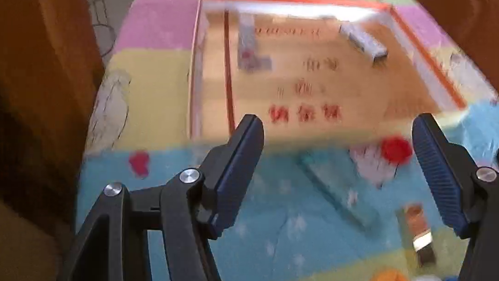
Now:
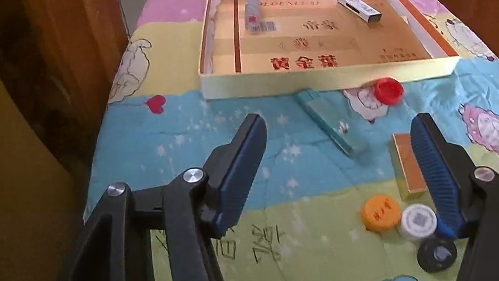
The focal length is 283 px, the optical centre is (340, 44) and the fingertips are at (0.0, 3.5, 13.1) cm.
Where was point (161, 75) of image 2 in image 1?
[143, 123]
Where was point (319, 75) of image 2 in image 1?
[322, 130]
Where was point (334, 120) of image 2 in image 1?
[340, 187]
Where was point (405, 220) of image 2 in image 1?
out of view
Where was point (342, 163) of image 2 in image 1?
[350, 237]
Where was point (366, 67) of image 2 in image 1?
[372, 120]
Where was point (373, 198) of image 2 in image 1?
[382, 273]
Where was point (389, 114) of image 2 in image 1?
[397, 175]
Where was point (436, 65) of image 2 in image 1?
[445, 118]
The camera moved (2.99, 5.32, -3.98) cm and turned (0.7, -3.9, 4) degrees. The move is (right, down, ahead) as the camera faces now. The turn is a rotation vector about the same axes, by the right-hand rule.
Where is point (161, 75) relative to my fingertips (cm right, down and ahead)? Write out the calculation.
Match in image 1: (143, 123)
Lens distortion: too large to triangulate
Estimated depth ≈ 25.3 cm
Right of the camera ≈ -18.8 cm
Down from the camera ≈ 3.2 cm
From the fingertips = (right, down, depth) - fingertips = (-18.8, 3.2, 25.3) - (0.0, 3.5, 13.1) = (-18.8, -0.3, 12.2) cm
Between the fingers? no
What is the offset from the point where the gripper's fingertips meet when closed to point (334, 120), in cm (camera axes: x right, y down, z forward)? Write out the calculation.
Match in image 1: (340, 187)
Lens distortion: too large to triangulate
Estimated depth ≈ 25.2 cm
Right of the camera ≈ -0.5 cm
Down from the camera ≈ 7.0 cm
From the fingertips = (right, down, depth) - fingertips = (-0.5, 7.0, 25.2) - (0.0, 3.5, 13.1) = (-0.5, 3.5, 12.1) cm
Between the fingers? no
